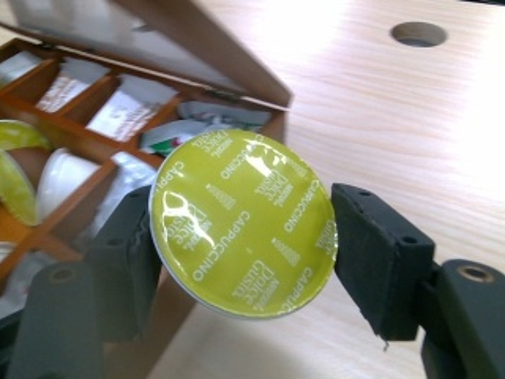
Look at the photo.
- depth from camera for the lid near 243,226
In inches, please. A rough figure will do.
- 3 inches
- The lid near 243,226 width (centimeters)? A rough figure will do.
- 5 centimeters
